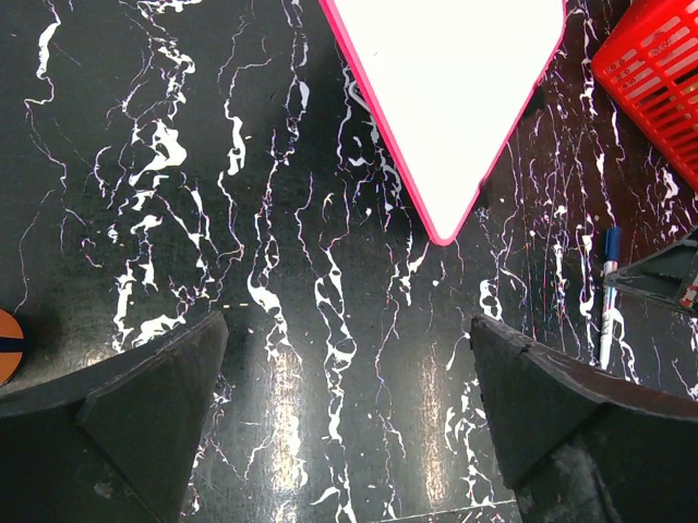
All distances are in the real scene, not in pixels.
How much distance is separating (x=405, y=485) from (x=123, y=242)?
29.1 centimetres

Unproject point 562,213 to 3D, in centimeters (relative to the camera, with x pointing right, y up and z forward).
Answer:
(23.6, 5.9, 47.1)

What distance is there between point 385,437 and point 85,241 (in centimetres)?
27.3

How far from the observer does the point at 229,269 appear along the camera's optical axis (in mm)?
330

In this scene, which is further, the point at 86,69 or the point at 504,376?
the point at 86,69

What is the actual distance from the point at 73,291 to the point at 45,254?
3.1 centimetres

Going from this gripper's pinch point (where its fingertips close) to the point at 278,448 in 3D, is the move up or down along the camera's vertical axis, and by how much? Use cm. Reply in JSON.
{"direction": "down", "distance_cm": 11.8}

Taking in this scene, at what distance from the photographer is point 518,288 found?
429mm

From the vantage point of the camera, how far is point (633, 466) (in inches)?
2.51

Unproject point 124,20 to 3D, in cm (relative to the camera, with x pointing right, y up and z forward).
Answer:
(-18.1, 19.7, 33.8)

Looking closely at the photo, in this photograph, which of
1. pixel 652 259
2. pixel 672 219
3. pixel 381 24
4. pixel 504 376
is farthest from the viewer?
pixel 672 219

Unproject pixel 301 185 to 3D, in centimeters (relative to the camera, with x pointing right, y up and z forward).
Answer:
(-4.2, 6.8, 36.5)

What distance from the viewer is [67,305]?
0.938 ft

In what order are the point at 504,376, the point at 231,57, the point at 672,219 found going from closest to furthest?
1. the point at 504,376
2. the point at 231,57
3. the point at 672,219

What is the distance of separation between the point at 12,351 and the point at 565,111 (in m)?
0.576

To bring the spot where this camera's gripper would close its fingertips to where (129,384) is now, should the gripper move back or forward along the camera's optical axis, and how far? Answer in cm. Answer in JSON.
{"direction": "back", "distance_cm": 6.4}

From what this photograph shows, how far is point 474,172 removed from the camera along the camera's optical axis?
38.8 cm

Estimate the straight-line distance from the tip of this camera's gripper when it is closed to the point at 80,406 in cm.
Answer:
9.0

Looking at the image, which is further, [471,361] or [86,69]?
[471,361]

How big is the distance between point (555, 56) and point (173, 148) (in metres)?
0.466

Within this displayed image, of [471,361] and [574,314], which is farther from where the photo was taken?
[574,314]

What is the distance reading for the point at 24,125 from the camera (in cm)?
29.8

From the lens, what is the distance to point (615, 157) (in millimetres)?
523

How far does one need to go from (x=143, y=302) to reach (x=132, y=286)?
0.046 feet

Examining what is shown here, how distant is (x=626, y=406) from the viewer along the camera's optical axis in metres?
0.070

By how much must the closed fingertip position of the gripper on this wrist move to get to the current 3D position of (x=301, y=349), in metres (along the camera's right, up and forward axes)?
(-0.037, -0.047, 0.189)

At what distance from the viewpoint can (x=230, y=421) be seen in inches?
12.17
